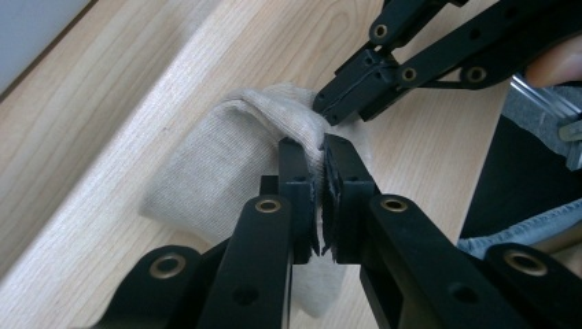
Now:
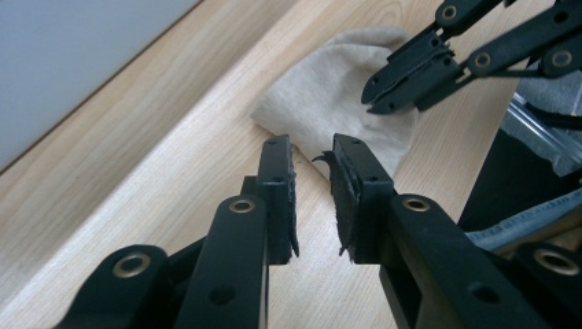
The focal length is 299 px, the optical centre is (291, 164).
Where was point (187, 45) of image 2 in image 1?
[49, 105]
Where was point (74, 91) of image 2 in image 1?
out of view
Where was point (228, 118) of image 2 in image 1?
[120, 206]
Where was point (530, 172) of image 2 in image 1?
[522, 177]
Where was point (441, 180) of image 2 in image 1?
hidden
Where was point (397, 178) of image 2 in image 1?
hidden
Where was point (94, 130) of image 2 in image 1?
out of view
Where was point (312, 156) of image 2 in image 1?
hidden
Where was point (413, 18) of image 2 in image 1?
[373, 17]
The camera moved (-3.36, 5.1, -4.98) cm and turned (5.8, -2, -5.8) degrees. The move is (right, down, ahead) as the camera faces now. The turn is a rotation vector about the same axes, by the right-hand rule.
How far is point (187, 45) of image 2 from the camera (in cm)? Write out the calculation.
Match in image 1: (49, 105)
Lens distortion: small
With the camera's turn undone = (49, 105) rotated by (-5.8, 2, 5.8) degrees = (75, 115)
Shift in x = 75 - 187 = -112 px
Pixels from centre = 75 - 291 = -216 px
Depth = (focal length * move right - pixels from centre * move ahead) / shift = (299 * (-3.36) - (-216) * (-4.98)) / (-112) = (-1004.64 - 1075.68) / (-112) = -2080.32 / (-112) = 18.6 cm
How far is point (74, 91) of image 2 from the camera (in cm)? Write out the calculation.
Match in image 1: out of view, so can't triangulate
Depth by eye ≈ 14.8 cm
